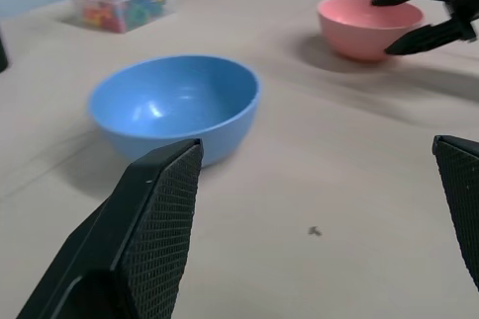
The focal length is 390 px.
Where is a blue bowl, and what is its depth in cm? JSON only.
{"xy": [176, 105], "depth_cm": 37.3}
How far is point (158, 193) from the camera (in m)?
0.07
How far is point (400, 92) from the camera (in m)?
0.42
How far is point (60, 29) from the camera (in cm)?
60.2
